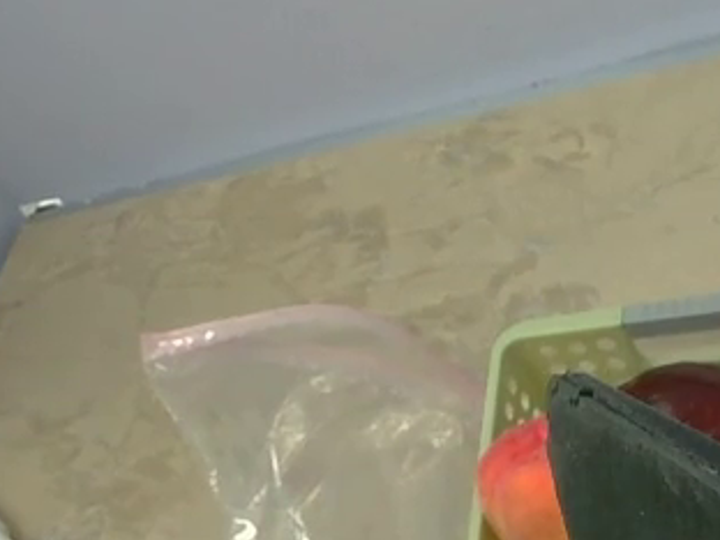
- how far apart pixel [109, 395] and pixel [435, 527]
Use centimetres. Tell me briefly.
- I'd say 31.8 cm.
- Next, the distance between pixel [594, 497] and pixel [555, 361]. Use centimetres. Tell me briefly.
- Looks like 39.7 cm.
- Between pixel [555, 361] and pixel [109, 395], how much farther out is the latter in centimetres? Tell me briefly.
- It's 25.2 cm deeper.
